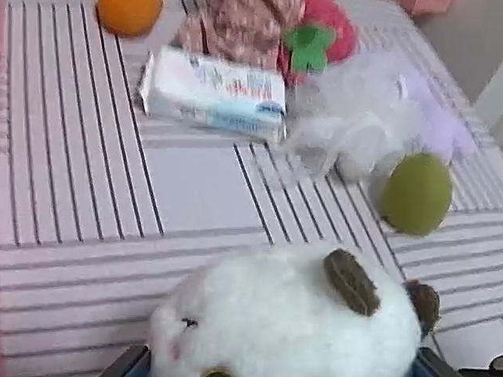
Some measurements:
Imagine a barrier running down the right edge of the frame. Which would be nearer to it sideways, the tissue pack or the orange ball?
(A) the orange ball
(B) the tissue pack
(B) the tissue pack
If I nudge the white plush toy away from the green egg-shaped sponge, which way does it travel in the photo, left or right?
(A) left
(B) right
(A) left
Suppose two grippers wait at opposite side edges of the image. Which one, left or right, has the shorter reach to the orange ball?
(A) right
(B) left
(B) left
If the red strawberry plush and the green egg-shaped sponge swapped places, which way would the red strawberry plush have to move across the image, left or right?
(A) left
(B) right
(B) right
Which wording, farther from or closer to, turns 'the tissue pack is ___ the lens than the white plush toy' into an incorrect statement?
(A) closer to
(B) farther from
(A) closer to
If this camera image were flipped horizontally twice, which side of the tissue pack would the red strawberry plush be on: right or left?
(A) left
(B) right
(B) right
